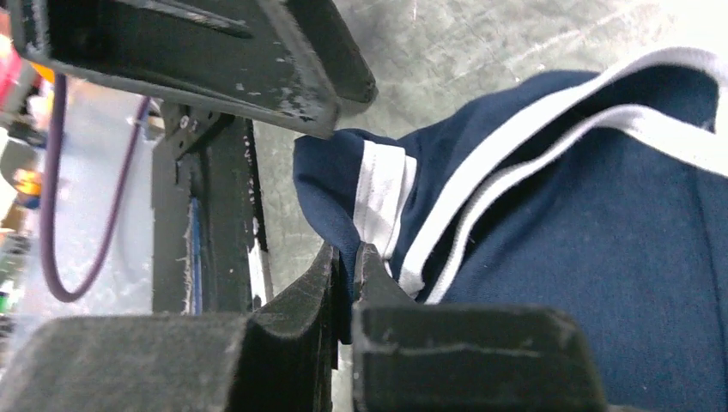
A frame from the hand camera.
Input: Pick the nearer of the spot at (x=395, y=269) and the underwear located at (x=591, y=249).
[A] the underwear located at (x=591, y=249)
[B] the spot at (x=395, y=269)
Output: A
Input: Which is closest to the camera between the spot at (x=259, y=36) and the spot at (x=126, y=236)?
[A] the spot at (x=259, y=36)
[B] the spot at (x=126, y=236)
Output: A
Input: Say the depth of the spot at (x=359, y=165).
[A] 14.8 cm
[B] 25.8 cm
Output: A
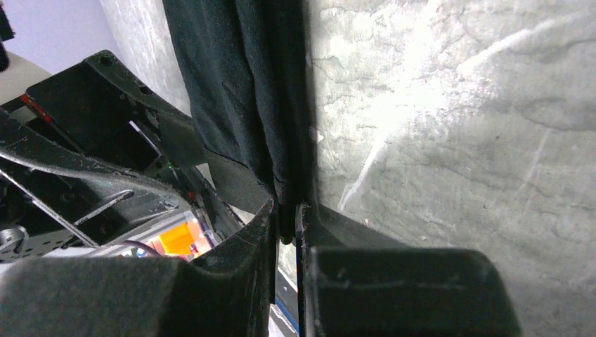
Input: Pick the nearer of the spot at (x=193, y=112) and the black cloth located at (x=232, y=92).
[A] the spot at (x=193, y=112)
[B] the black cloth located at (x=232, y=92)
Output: B
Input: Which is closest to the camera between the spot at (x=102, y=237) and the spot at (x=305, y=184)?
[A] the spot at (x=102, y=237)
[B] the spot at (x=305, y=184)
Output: B
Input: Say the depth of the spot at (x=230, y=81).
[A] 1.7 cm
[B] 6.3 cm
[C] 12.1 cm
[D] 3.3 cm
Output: C
